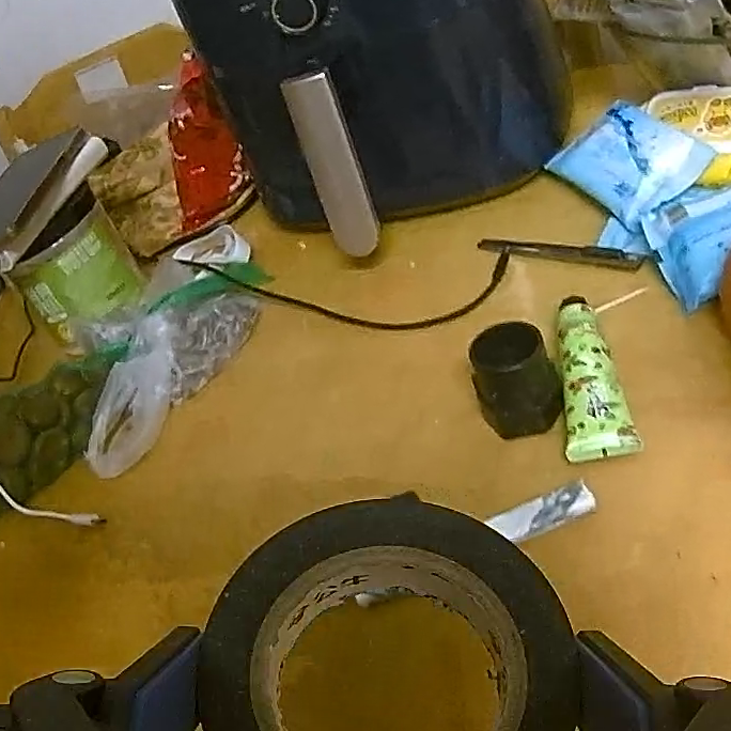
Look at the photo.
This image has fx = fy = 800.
<question>Is it correct to say that the black tape roll near (250,693) sits nearer to the camera than the silver sachet near (544,513)? Answer in JSON.</question>
<answer>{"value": "yes"}</answer>
<question>To spot the silver sachet near (544,513) near the beginning of an edge-to-edge sweep of the photo, should the sweep begin at the right or left edge? Answer in JSON.</question>
<answer>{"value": "right"}</answer>
<question>If the black tape roll near (250,693) gets towed away from the middle of the image, which side goes last, right or left? Answer in JSON.</question>
<answer>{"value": "right"}</answer>
<question>If the camera focused exactly on the green tube near (597,393), would the black tape roll near (250,693) be blurred because it lies behind the focus or in front of the focus? Answer in JSON.</question>
<answer>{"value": "in front of the focus"}</answer>
<question>Suppose the phone near (47,201) gets towed away from the dark air fryer near (389,19). Which side of the phone near (47,201) is at the front, right or left? Answer in JSON.</question>
<answer>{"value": "left"}</answer>
<question>Taking horizontal pixel position as a number rising toward the right, does the black tape roll near (250,693) score higher than the dark air fryer near (389,19)? Answer in JSON.</question>
<answer>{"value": "no"}</answer>
